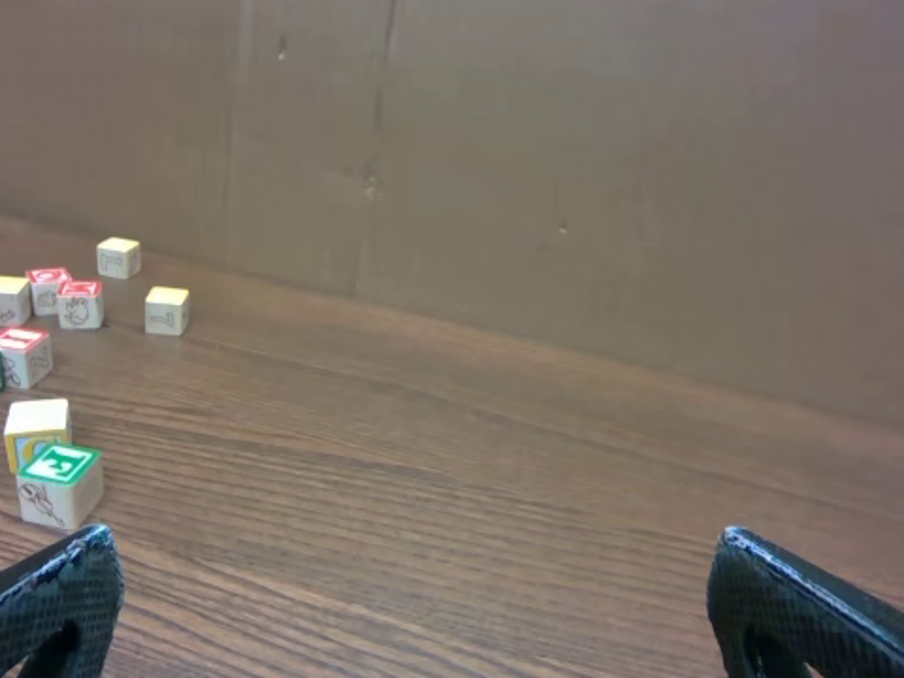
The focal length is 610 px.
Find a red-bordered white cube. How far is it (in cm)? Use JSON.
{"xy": [25, 345], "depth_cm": 40.6}
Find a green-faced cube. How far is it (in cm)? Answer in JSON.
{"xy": [59, 481], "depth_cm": 30.4}
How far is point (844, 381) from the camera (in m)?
0.58
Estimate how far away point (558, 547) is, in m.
0.36
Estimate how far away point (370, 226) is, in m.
0.61
